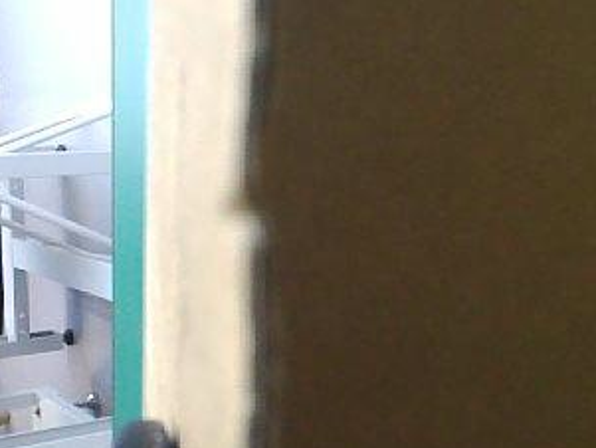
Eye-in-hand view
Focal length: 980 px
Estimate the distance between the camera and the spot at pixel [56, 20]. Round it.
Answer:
Roughly 2.9 metres.
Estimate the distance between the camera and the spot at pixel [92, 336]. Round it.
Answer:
Roughly 2.9 metres.
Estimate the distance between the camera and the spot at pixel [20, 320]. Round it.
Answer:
Roughly 3.2 metres.
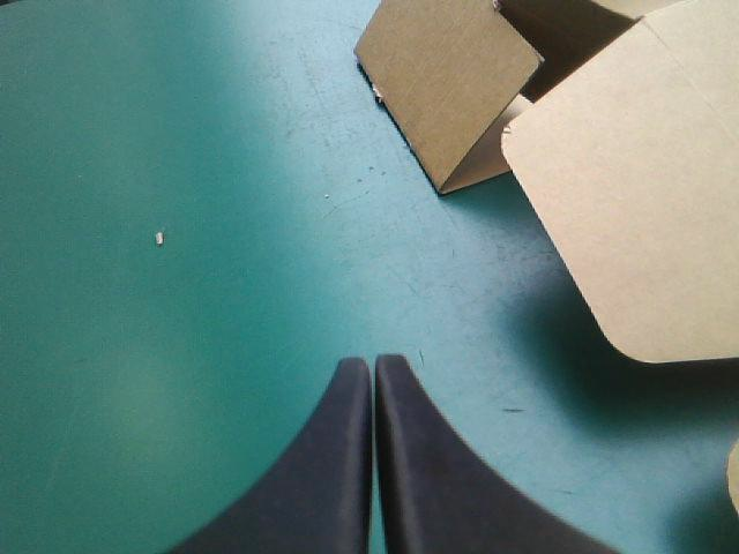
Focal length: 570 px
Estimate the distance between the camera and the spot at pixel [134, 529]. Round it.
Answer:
Roughly 0.3 metres.
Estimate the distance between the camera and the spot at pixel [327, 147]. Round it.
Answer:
Roughly 0.4 metres.
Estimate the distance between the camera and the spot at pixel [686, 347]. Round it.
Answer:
Roughly 0.2 metres.
